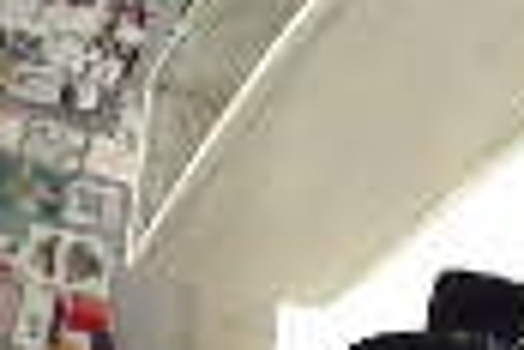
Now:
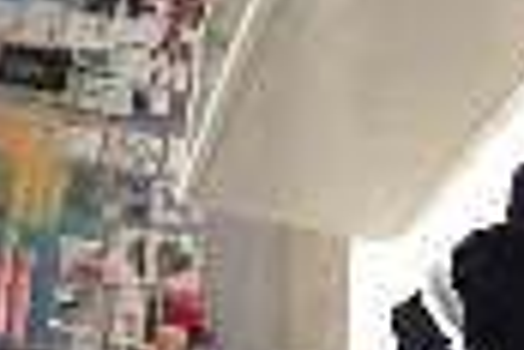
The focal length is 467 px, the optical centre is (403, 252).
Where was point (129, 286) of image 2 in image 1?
[36, 286]
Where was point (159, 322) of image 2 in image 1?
[64, 327]
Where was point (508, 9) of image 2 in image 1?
[462, 124]
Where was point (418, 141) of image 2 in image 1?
[363, 225]
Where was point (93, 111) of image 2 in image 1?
[19, 98]
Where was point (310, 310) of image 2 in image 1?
[220, 329]
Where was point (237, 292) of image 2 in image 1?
[147, 304]
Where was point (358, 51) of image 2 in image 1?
[322, 149]
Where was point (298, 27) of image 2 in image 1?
[272, 125]
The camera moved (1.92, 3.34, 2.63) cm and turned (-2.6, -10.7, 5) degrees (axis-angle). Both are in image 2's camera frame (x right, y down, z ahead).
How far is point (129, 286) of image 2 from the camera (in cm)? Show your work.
Same point in image 1: (36, 286)
Lens distortion: too large to triangulate
Depth ≈ 195.7 cm
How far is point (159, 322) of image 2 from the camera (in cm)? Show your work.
Same point in image 1: (64, 327)
Lens distortion: too large to triangulate
Depth ≈ 200.7 cm
